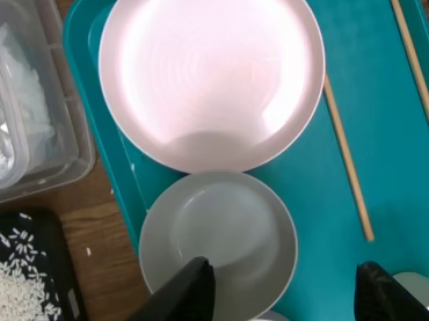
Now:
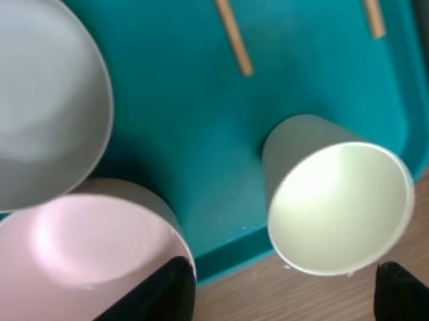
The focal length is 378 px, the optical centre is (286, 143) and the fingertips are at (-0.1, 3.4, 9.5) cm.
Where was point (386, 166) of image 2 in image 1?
out of view
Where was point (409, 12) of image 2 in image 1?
out of view
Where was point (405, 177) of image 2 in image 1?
out of view
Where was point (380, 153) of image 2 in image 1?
out of view
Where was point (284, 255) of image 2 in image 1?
out of view
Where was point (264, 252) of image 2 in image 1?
out of view
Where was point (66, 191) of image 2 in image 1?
[257, 317]
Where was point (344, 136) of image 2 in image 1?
out of view
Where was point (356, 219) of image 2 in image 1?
out of view
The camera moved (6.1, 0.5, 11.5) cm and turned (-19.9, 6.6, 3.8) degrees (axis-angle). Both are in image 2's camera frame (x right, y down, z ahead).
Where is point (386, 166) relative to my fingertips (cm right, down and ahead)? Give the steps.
Match in image 1: out of view, so can't triangulate
Estimated depth ≈ 19.5 cm
Right of the camera = (x − centre x) × depth ÷ focal length = (386 − 286) × 19.5 ÷ 378 = 5.2 cm
Down from the camera = (y − centre y) × depth ÷ focal length = (166 − 143) × 19.5 ÷ 378 = 1.2 cm
Offset = (right, down, depth) − fingertips = (5.2, 1.2, 19.5) − (-0.1, 3.4, 9.5) = (5.3, -2.2, 10.0) cm
Between the fingers? no
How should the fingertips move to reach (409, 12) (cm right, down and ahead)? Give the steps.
Match in image 1: out of view, so can't triangulate
Estimated depth ≈ 23.6 cm
Right of the camera ≈ 7.8 cm
Down from the camera ≈ -8.3 cm
Offset = (right, down, depth) − fingertips = (7.8, -8.3, 23.6) − (-0.1, 3.4, 9.5) = (7.9, -11.7, 14.1) cm
Between the fingers? no
